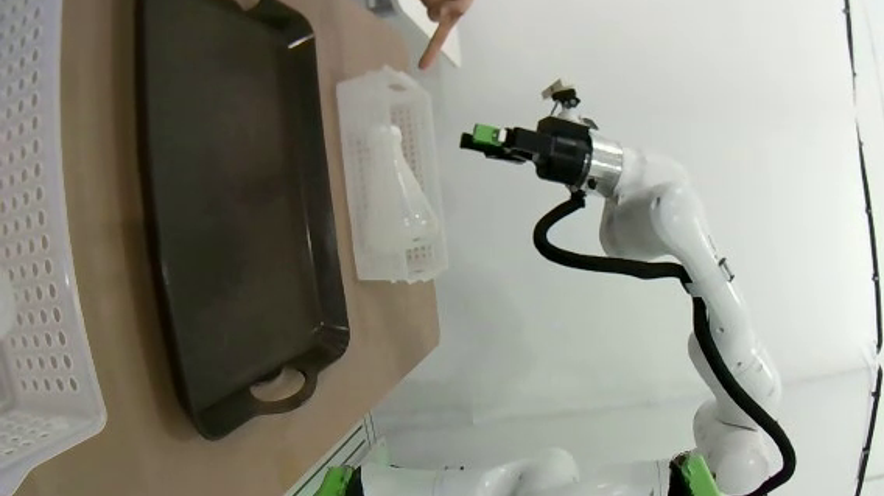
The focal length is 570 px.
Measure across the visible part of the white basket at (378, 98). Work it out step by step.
Actual size ≈ 27.5 cm
Opposite edges: (380, 71), (403, 279)
Size in the image = √((403 − 380)² + (279 − 71)²) = 209 px
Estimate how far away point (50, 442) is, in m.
0.19
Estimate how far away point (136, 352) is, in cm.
33.7
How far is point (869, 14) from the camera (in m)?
1.35
